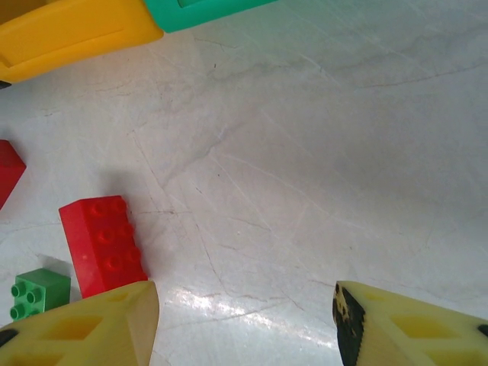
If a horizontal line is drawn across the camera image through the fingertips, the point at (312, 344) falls below it.
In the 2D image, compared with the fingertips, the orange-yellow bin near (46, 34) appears higher.
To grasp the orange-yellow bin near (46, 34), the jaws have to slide left.
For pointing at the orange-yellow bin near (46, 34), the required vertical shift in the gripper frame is up.
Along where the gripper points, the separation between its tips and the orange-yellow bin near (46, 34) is 11 centimeters.
